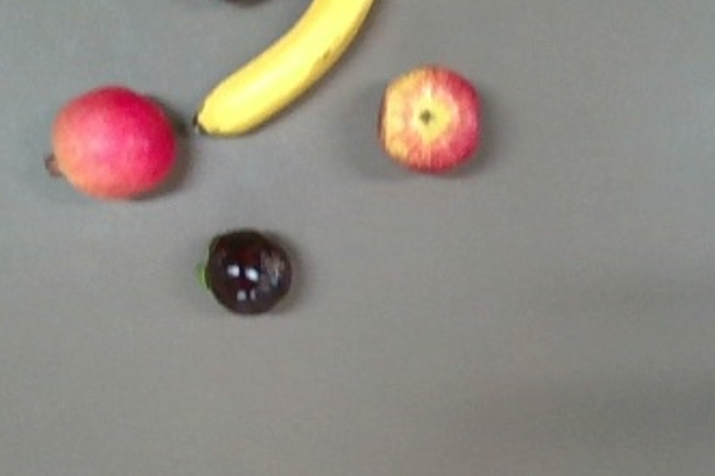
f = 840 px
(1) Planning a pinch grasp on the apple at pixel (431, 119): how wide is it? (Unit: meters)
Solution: 0.066m
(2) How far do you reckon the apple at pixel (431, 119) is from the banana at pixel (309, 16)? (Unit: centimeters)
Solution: They're about 11.1cm apart.
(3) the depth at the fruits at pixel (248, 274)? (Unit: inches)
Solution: 22.3in, roughly.
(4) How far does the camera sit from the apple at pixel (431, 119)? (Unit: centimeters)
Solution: 53.9cm or so.
